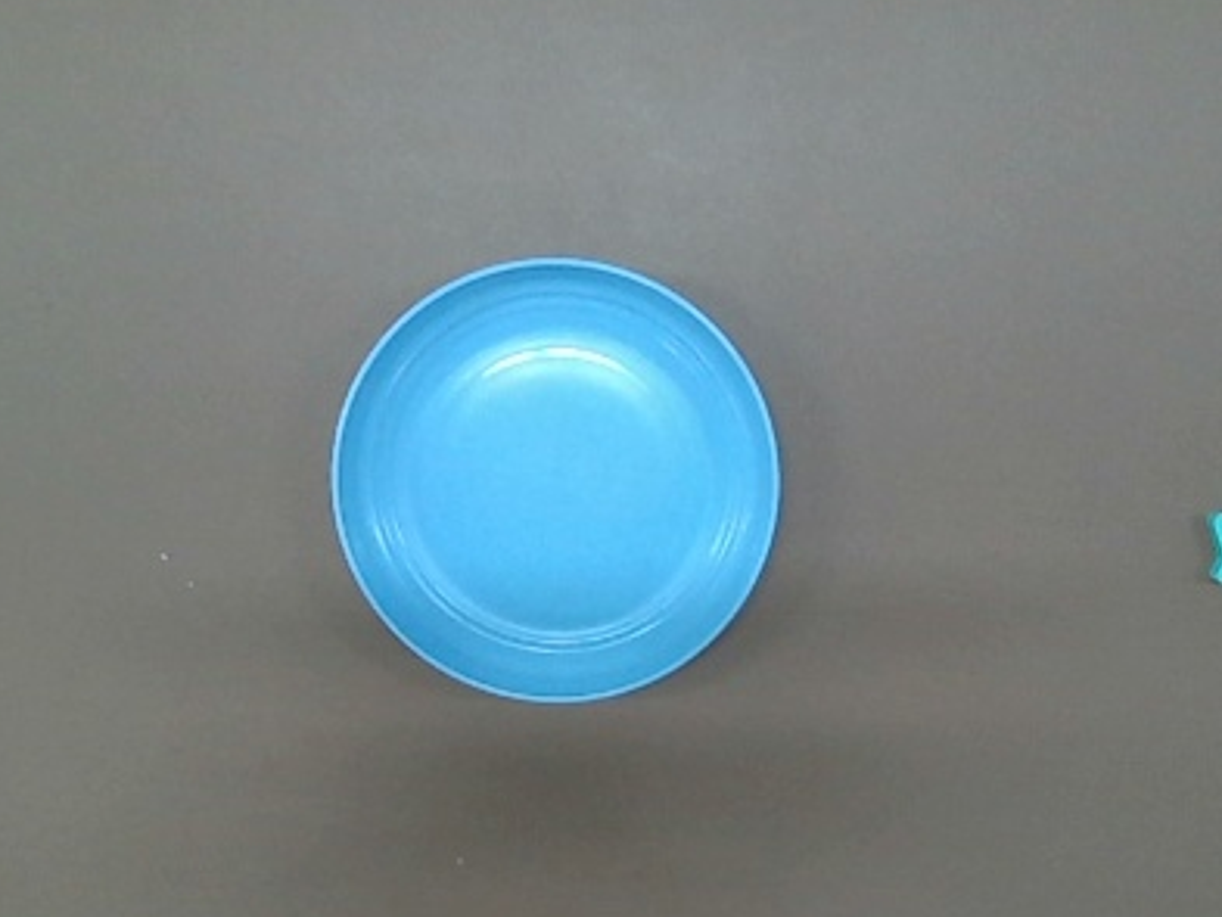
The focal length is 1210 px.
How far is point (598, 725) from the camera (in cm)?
57.1
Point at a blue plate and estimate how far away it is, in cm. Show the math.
Location: (551, 442)
Edges: (334, 480), (778, 480)
Size in the image = 778 - 334 = 444 px
Actual size ≈ 19.6 cm
Depth = focal length · actual size / size in the image = 1210 · 19.6 / 444 = 53.4 cm
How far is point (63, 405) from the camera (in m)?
0.555
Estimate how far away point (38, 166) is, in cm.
53.9
